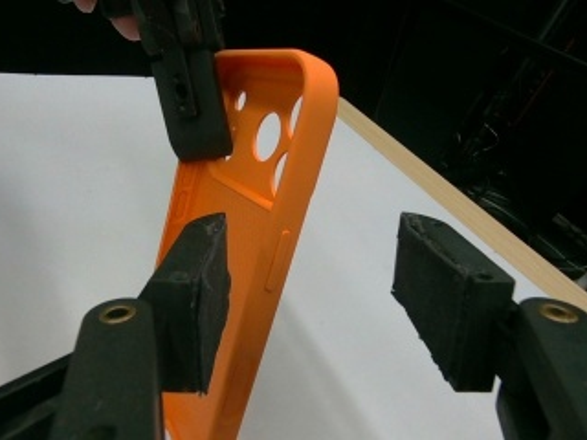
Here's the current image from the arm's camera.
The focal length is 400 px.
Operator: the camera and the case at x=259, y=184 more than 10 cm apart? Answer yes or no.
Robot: yes
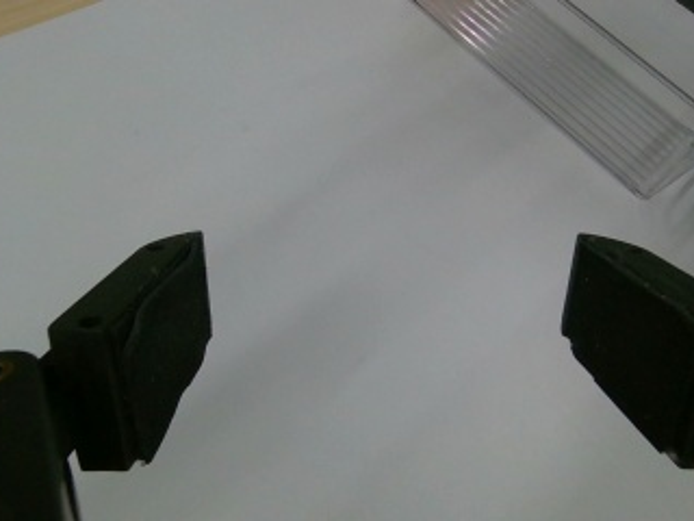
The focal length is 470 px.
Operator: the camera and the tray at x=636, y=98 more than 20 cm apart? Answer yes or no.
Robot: yes
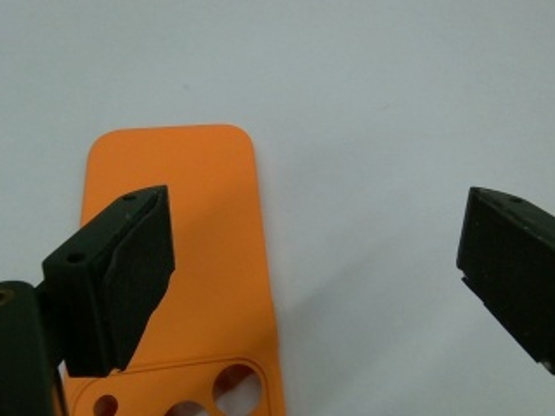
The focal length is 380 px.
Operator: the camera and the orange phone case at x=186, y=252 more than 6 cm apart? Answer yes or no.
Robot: yes
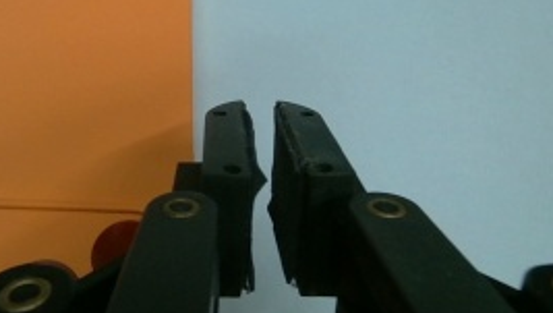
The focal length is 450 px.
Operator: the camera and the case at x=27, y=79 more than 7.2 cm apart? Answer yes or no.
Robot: yes
